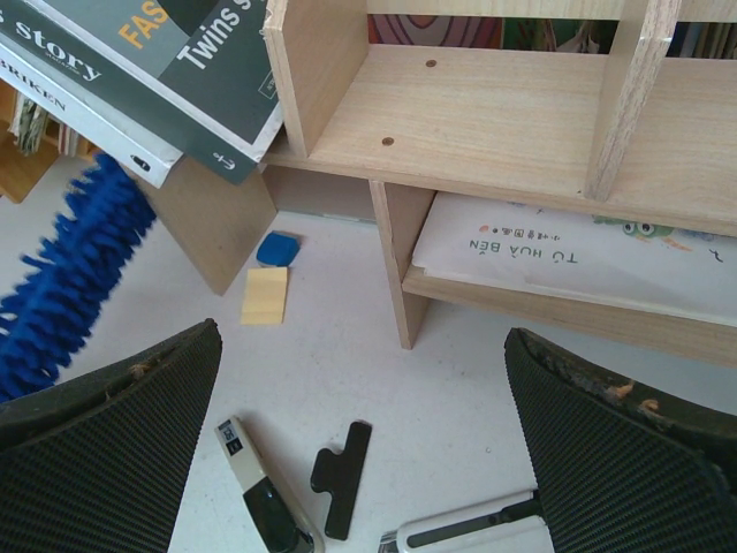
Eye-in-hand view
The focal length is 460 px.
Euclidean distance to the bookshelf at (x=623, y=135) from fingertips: 161 millimeters
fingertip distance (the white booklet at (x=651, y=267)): 286 millimeters
